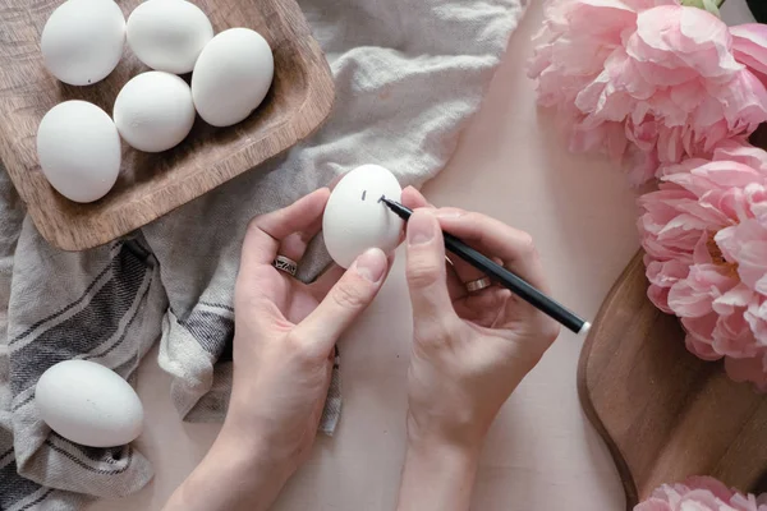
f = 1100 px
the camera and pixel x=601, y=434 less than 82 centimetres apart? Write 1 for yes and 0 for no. 1
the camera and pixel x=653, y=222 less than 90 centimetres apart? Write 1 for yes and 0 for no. 1
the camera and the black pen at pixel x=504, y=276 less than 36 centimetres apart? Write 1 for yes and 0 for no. 0
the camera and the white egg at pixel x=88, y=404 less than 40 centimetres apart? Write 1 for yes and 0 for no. 0
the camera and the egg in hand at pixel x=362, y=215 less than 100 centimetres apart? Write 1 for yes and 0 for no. 1
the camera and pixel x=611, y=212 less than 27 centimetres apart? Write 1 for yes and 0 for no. 0
